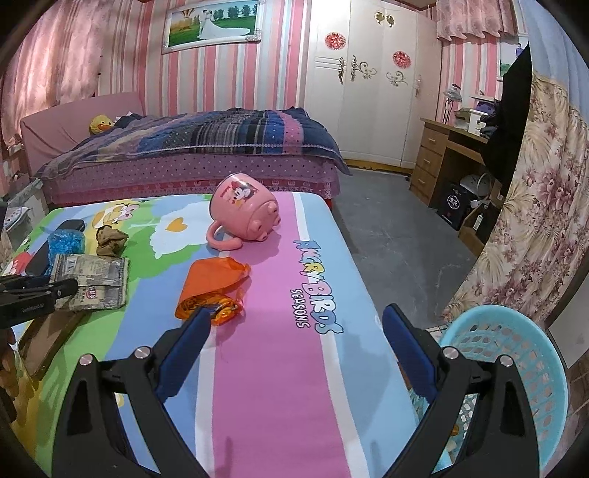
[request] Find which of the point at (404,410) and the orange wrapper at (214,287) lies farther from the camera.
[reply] The orange wrapper at (214,287)
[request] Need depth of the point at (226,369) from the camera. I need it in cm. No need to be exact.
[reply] 16 cm
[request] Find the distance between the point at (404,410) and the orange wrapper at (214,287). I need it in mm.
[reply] 199 mm
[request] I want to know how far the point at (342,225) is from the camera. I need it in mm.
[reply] 1327 mm
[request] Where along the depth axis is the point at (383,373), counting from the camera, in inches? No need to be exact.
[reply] 6 in
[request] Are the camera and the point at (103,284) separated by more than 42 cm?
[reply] No
